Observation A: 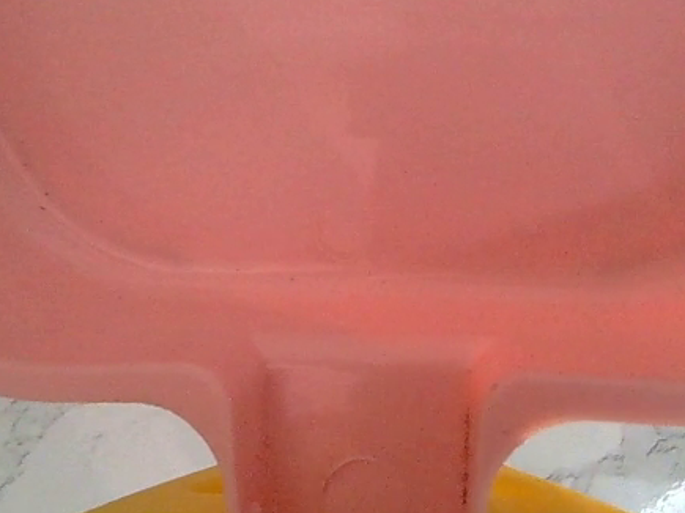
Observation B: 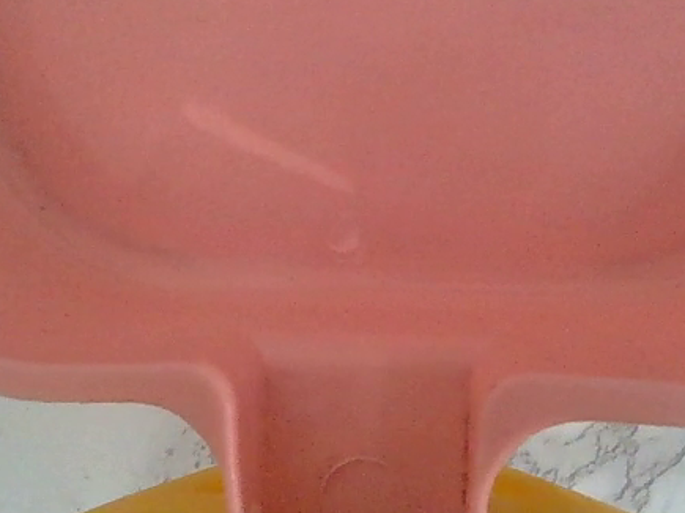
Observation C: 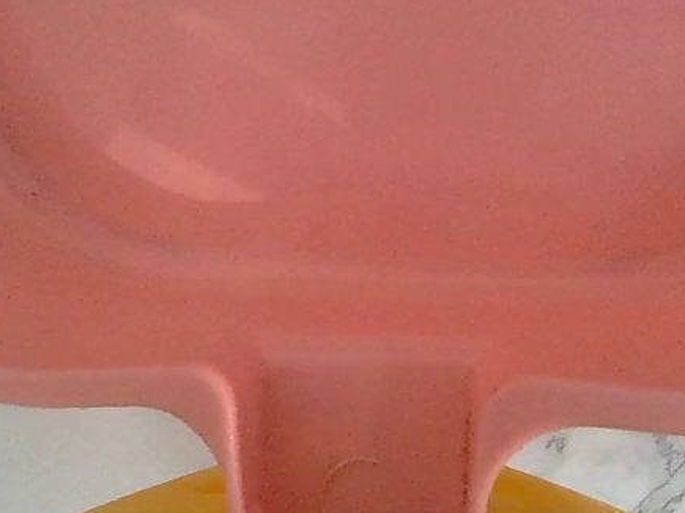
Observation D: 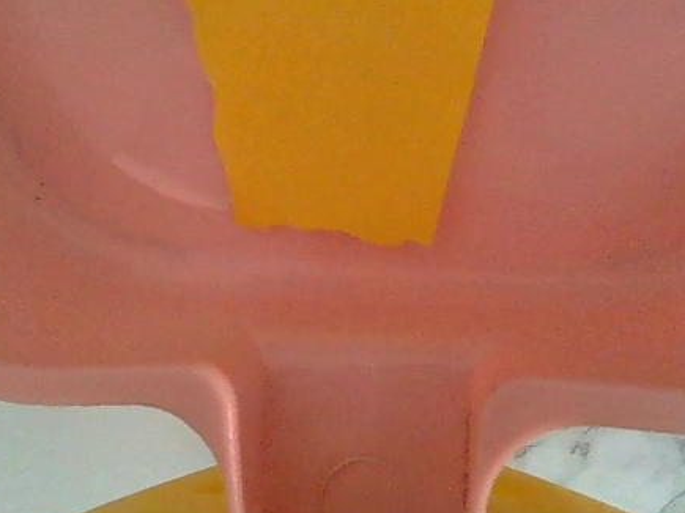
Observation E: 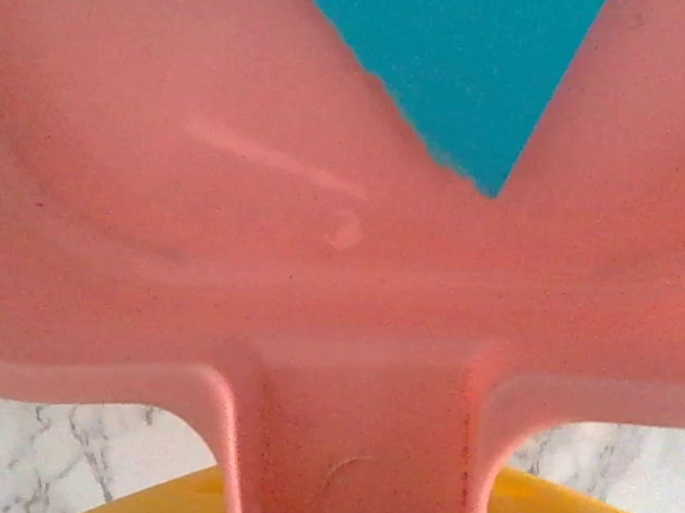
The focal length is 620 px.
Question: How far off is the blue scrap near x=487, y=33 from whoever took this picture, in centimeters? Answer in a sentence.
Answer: The distance between the lens and the blue scrap near x=487, y=33 is 8.3 cm.

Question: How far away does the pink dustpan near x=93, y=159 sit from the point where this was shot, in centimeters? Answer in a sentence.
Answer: The camera sees the pink dustpan near x=93, y=159 at a depth of 9.2 cm.

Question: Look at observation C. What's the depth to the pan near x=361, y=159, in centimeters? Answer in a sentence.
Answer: The pan near x=361, y=159 appears at a camera distance of 9.5 cm.

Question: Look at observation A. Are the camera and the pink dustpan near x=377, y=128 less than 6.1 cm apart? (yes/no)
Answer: No

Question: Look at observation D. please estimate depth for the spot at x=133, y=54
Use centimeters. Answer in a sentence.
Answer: From the lens, the spot at x=133, y=54 is about 8.4 cm away.

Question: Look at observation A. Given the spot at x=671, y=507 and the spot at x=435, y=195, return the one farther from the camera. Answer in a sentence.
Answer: Of the spot at x=671, y=507 and the spot at x=435, y=195, the camera is farther from the spot at x=671, y=507.

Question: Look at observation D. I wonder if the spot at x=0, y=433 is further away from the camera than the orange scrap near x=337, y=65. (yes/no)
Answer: Yes

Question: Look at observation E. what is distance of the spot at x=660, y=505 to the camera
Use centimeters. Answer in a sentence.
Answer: The depth at the spot at x=660, y=505 is 13.1 cm.

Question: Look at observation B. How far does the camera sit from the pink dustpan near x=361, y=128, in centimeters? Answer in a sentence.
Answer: The pink dustpan near x=361, y=128 lies at roughly 9.5 cm from the camera.

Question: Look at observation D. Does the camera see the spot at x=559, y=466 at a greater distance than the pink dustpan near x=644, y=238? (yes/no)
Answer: Yes

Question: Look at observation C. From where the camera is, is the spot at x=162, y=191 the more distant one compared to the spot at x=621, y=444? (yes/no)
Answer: No

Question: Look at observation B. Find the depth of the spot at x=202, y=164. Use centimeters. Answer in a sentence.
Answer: The spot at x=202, y=164 is at a depth of 9.7 cm.

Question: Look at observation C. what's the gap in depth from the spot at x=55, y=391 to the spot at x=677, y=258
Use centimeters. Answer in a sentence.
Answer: The camera's distance to the spot at x=677, y=258 is greater than its distance to the spot at x=55, y=391 by 2.5 cm.

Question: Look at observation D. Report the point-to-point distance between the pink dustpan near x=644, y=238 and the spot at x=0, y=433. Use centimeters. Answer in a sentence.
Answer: The real-world distance between the pink dustpan near x=644, y=238 and the spot at x=0, y=433 is approximately 13.9 cm.

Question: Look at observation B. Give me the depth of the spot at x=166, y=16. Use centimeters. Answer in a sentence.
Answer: The estimated depth of the spot at x=166, y=16 from the camera is 9.3 cm.

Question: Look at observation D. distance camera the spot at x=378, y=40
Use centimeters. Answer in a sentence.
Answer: The depth at the spot at x=378, y=40 is 7.9 cm.

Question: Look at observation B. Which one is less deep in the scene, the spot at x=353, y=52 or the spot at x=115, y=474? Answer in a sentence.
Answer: Between the spot at x=353, y=52 and the spot at x=115, y=474, the one that comes first in depth is the spot at x=353, y=52.

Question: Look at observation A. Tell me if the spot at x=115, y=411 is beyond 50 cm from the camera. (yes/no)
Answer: No

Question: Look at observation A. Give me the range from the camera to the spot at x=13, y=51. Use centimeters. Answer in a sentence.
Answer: From where the picture was taken, the spot at x=13, y=51 is about 9.5 cm away.

